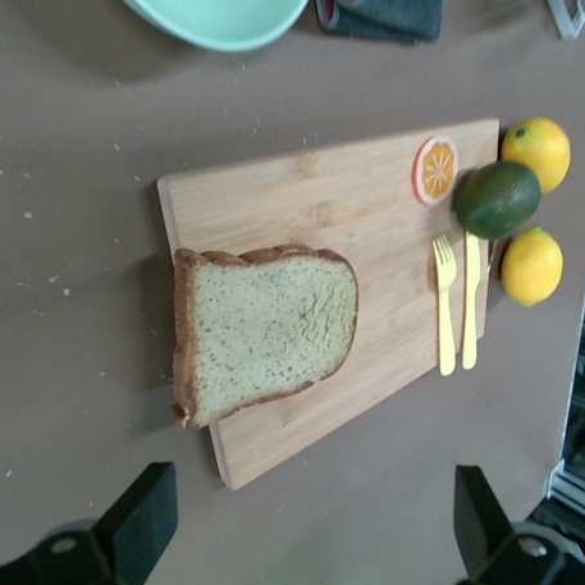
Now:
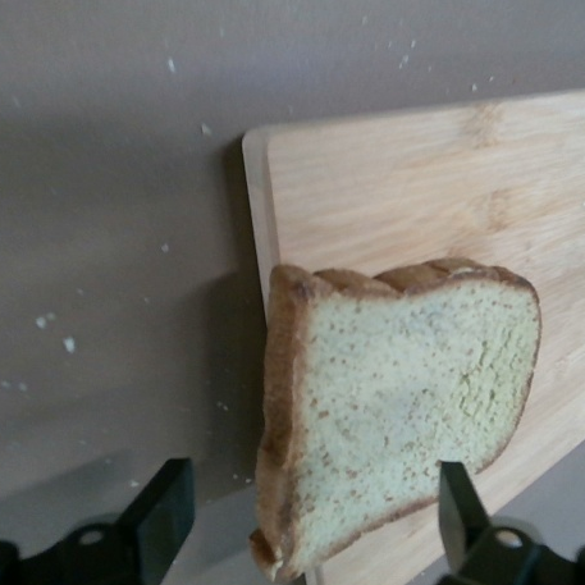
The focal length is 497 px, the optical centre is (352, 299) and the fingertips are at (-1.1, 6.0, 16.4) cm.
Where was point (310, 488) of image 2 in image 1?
[203, 373]
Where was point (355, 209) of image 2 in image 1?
[223, 217]
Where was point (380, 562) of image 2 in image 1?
[264, 440]
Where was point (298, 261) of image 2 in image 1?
[191, 247]
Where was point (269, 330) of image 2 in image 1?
[175, 284]
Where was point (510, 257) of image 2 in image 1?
[337, 243]
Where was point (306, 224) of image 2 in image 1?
[194, 227]
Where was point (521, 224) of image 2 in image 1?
[343, 222]
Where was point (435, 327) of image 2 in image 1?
[276, 283]
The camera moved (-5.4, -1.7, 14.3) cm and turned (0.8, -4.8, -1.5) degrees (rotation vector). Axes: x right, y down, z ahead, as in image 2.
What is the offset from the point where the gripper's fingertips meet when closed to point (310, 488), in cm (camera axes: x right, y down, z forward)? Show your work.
Same point in image 1: (203, 373)
Lens distortion: small
With the camera's turn undone = (203, 373) rotated by (-0.8, 4.8, 1.5) degrees = (245, 375)
Disparity in y = 375 - 488 = -113 px
Pixels from centre = 375 - 299 = 76 px
Depth = (focal length · move down - pixels from centre · move ahead) / disparity = (497 · (-1.7) - 76 · 14.3) / (-113) = (-844.9 - 1086.8) / (-113) = -1931.7 / (-113) = 17.1 cm
Right of the camera = (x - centre x) · depth / focal length = (310 - 352) · 17.1 / 497 = -1.4 cm
Down from the camera = (y - centre y) · depth / focal length = (488 - 299) · 17.1 / 497 = 6.5 cm
Offset = (right, down, depth) - fingertips = (-1.4, 6.5, 17.1) - (-1.1, 6.0, 16.4) = (-0.3, 0.5, 0.7) cm
Would the fingertips close on that exact spot? maybe
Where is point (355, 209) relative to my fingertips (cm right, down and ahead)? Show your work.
Same point in image 1: (223, 217)
Lens distortion: small
With the camera's turn undone = (223, 217) rotated by (-0.8, 4.8, 1.5) degrees = (269, 223)
Disparity in x = 269 - 355 = -86 px
Pixels from centre = 269 - 352 = -83 px
Depth = (focal length · move right - pixels from centre · move ahead) / disparity = (497 · (-5.4) - (-83) · 14.3) / (-86) = (-2683.8 - (-1186.9)) / (-86) = -1496.9 / (-86) = 17.4 cm
Right of the camera = (x - centre x) · depth / focal length = (355 - 352) · 17.4 / 497 = 0.1 cm
Down from the camera = (y - centre y) · depth / focal length = (209 - 299) · 17.4 / 497 = -3.2 cm
Offset = (right, down, depth) - fingertips = (0.1, -3.2, 17.4) - (-1.1, 6.0, 16.4) = (1.2, -9.2, 1.0) cm
Would the fingertips close on that exact spot? no
